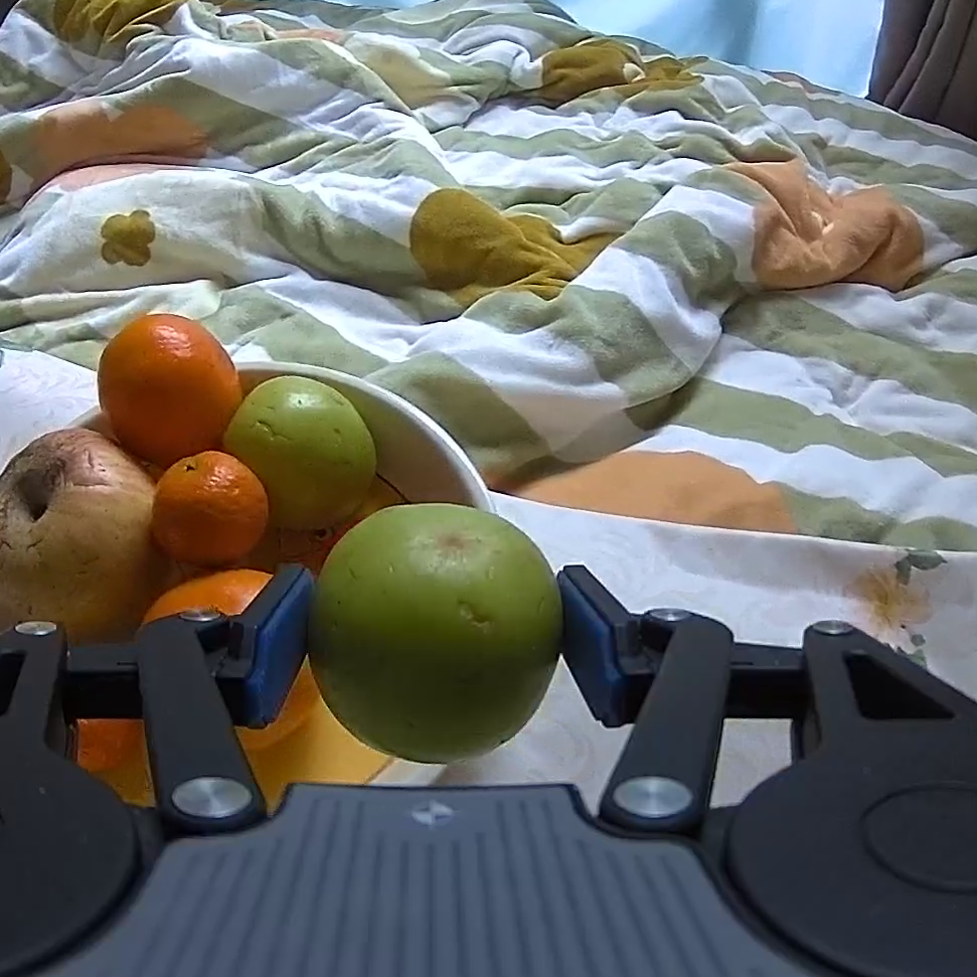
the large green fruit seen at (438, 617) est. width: 4.2 cm.
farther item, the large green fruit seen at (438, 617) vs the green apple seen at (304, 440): The green apple.
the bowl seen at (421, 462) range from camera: 26.2 cm.
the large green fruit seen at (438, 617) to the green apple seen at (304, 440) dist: 14.3 cm.
